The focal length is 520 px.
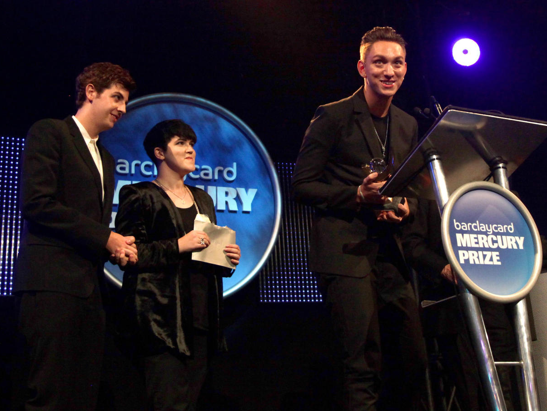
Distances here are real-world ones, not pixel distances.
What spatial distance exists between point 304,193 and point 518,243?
82 centimetres

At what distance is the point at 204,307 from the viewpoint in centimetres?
225

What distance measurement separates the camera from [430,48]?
13.3ft

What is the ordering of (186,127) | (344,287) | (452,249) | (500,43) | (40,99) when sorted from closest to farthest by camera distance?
(452,249) < (344,287) < (186,127) < (40,99) < (500,43)

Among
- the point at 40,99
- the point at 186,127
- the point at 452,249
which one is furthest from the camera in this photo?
the point at 40,99

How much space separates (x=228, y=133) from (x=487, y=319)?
196 centimetres

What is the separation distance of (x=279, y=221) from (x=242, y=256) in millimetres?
330

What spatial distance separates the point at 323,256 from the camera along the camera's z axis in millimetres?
1986

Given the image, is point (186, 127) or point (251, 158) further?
point (251, 158)

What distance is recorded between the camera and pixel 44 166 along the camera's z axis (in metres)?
1.93

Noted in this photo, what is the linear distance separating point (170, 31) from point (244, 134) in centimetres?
83

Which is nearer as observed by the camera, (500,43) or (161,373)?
(161,373)

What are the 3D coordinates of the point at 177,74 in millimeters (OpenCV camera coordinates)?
(-643, -873, 3498)

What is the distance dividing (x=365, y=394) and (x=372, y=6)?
9.72 ft

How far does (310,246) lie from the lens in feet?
6.92

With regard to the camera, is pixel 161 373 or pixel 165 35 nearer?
pixel 161 373

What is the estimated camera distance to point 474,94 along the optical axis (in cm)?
421

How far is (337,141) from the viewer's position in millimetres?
2151

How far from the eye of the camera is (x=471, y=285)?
1.41 m

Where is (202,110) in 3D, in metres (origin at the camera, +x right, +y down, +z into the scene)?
(-0.47, -0.63, 3.49)

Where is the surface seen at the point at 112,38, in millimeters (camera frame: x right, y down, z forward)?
(-1028, -1067, 3339)

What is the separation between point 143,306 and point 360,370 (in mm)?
905

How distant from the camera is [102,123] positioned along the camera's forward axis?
88.9 inches
